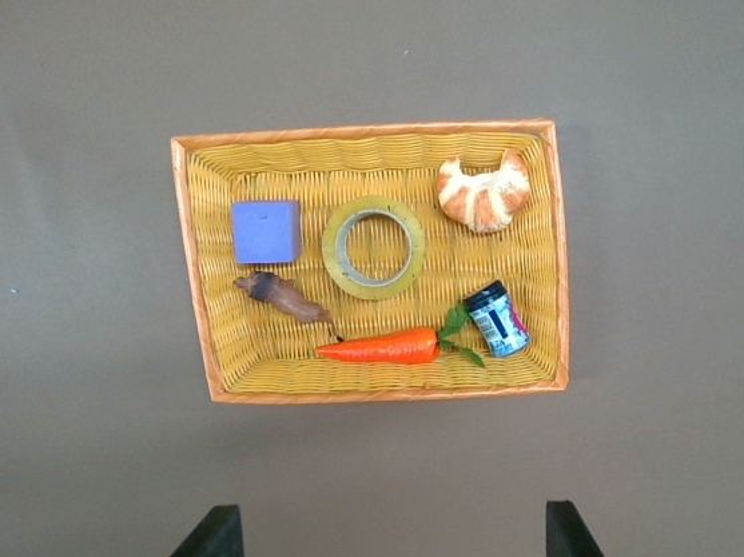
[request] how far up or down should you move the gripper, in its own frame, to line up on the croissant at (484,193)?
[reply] up: 15.1 cm
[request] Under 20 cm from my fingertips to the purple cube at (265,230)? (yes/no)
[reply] no
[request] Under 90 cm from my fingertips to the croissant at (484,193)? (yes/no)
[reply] yes
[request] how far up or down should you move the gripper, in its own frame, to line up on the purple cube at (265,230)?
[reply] up: 11.2 cm
